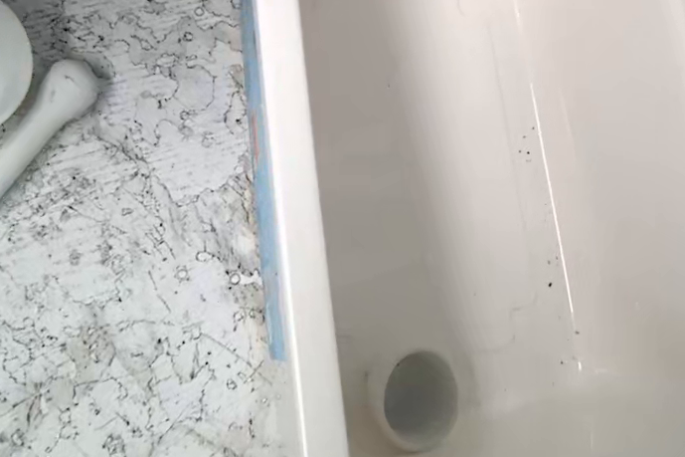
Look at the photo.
Input: Quick one: the smaller round dish seen at (417, 399) narrower than 3 centimetres?
A: Yes
B: No
Output: B
Input: If the robot picked up the smaller round dish seen at (417, 399), would it need to carry it left or right to reach the white pestle seen at (19, 155)?
A: right
B: left
Output: B
Input: Toward the white tub seen at (531, 79): must the white pestle seen at (19, 155) shift left or right in the frame?
A: right
B: left
Output: A
